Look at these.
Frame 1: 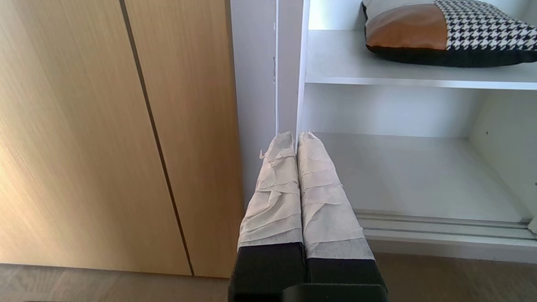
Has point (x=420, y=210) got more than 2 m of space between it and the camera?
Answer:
no
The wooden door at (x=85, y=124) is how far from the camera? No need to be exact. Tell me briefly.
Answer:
0.60 m, roughly.
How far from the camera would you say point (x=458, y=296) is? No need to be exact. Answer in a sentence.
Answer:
The depth is 0.86 m.
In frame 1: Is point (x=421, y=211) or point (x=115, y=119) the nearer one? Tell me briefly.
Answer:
Point (x=115, y=119), by the look of it.
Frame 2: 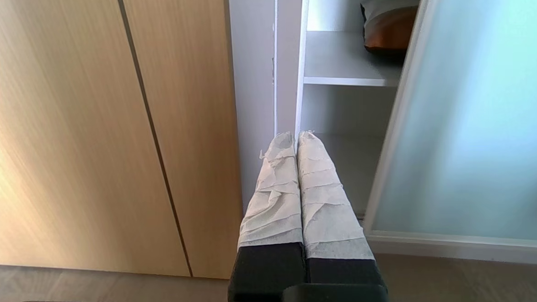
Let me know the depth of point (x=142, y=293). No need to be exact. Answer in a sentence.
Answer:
Point (x=142, y=293) sits about 0.89 m away.
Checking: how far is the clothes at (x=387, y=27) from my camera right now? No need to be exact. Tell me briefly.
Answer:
Depth: 0.79 m.
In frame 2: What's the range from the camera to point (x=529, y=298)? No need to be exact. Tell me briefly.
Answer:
Close to 0.85 m.
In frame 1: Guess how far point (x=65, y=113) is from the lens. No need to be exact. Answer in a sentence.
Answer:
That's 0.59 m.
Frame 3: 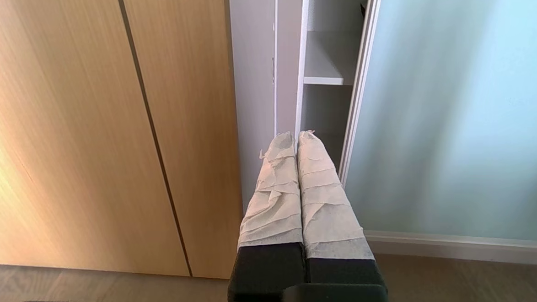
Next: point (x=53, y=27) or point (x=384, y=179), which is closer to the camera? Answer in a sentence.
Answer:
The closer one is point (x=53, y=27).
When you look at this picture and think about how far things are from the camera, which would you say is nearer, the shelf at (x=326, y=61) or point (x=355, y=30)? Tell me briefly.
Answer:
The shelf at (x=326, y=61), by the look of it.
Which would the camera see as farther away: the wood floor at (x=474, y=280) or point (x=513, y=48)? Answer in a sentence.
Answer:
The wood floor at (x=474, y=280) lies farther out.
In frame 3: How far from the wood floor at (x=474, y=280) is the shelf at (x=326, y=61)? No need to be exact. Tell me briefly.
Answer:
About 0.80 m, straight-line.
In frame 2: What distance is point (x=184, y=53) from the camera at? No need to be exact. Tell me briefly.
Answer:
Depth: 0.52 m.
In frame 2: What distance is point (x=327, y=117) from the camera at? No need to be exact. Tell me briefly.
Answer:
1.37 m.
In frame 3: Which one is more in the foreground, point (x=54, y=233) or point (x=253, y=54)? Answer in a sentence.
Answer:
It's point (x=253, y=54).
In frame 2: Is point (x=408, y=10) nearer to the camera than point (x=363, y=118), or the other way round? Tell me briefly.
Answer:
Point (x=408, y=10), it seems.
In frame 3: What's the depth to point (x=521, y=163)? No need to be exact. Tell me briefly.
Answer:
Close to 0.76 m.
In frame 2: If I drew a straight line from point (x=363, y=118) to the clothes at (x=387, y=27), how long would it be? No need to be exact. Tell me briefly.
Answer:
Straight line: 0.60 m.
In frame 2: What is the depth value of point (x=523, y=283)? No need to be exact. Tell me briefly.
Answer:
Approximately 0.89 m.
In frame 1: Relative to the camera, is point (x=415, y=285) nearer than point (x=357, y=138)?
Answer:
yes
